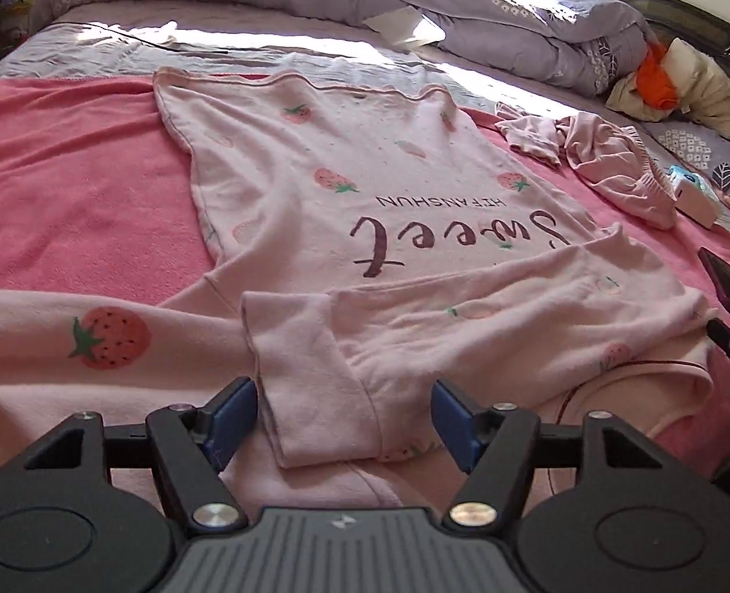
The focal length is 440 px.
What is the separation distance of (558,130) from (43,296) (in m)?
0.666

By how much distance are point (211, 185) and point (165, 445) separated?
22.2 cm

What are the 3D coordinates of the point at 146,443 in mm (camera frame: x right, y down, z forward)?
(-49, 34, 86)

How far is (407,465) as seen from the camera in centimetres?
15.8

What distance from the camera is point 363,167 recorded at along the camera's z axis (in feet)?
1.132

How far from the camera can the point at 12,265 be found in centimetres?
17.8

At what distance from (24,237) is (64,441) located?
0.625 feet

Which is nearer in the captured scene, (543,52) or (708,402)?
(708,402)

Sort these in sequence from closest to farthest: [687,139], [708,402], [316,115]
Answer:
[708,402]
[316,115]
[687,139]

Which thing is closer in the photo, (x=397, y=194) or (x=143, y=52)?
(x=397, y=194)

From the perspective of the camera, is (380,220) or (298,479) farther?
(380,220)

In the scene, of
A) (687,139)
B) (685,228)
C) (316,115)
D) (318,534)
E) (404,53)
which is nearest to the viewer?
(318,534)

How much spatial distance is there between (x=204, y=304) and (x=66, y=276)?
85 millimetres

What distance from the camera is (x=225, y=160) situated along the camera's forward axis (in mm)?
283

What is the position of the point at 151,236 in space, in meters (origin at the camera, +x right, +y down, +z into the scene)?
(-0.122, -0.034, 0.227)

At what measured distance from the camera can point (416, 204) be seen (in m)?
0.323

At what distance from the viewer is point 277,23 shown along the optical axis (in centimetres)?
76.0

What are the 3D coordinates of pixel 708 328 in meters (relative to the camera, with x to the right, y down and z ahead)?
(0.288, 0.029, 0.283)

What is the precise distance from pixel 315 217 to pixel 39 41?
63.8cm

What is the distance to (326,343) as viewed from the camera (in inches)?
6.86

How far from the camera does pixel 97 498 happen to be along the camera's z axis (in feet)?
0.189

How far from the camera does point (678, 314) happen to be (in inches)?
10.80

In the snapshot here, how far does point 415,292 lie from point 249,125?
229 mm
